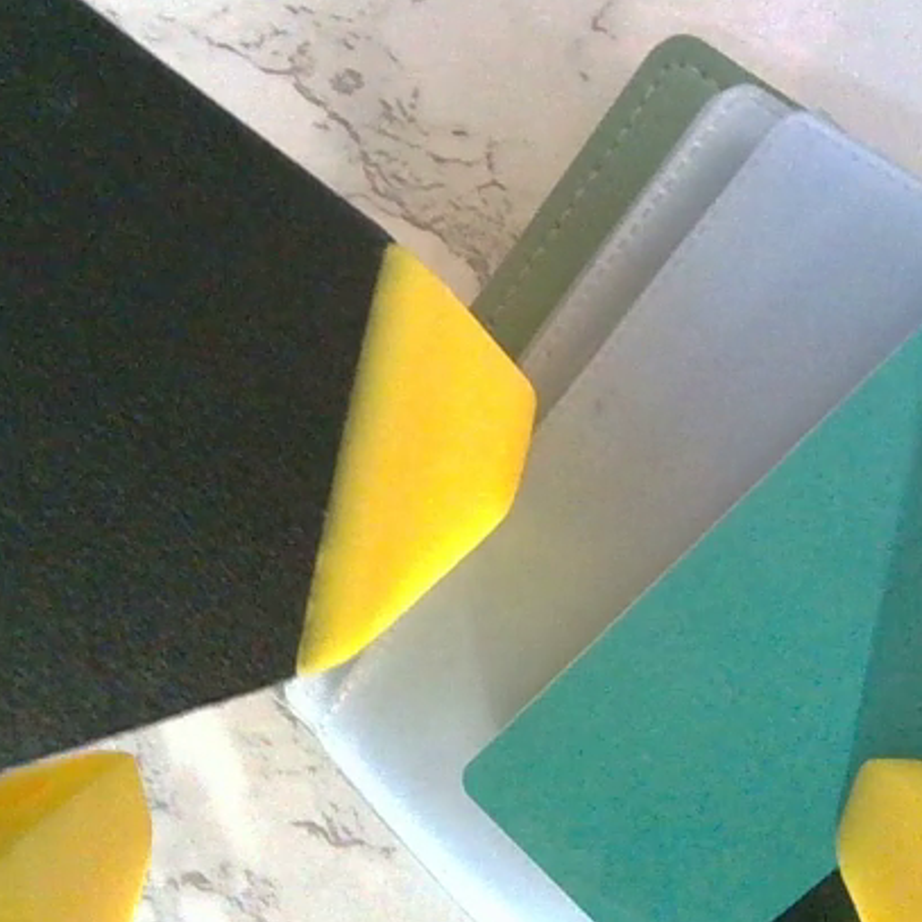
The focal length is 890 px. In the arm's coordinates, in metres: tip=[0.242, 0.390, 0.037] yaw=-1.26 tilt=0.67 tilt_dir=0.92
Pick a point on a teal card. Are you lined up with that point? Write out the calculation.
Teal card: at (905, 633)
Going straight down, the gripper lands at: (529, 785)
Gap right in the image: about 0.039 m
Gap up in the image: about 0.018 m
Image right, in the arm's axes = (cos(yaw), sin(yaw)) = (cos(-1.26), sin(-1.26)) = (0.306, -0.952)
Image up, in the arm's axes = (-sin(yaw), cos(yaw)) = (0.952, 0.306)
Move = gap right * image right + gap up * image up = 0.039 * (0.306, -0.952) + 0.018 * (0.952, 0.306) = (0.029, -0.032) m
Target = tip + move = (0.242, 0.390) + (0.029, -0.032) = (0.271, 0.358) m
Distance to move = sqrt(0.029^2 + (-0.032)^2) = 0.043 m
Lined up (within 0.02 m)? 0.043 >= 0.02, so no
